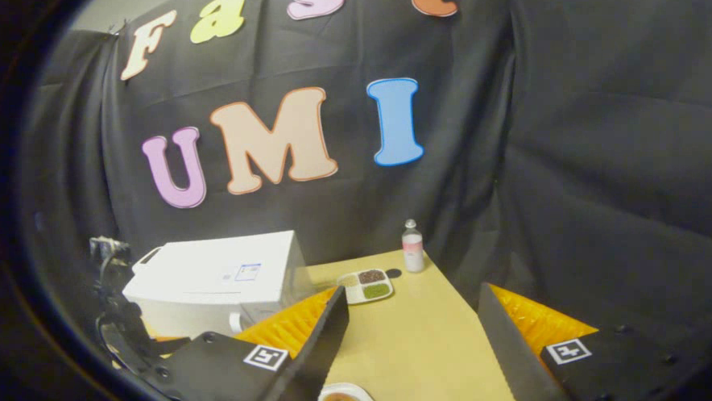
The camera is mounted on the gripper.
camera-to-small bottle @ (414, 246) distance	0.721 metres.
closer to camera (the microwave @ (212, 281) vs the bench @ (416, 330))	The microwave.
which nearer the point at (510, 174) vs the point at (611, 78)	The point at (611, 78).
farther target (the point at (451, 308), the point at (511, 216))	The point at (511, 216).
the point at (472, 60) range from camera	0.686 metres.
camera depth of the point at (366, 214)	0.863 metres.
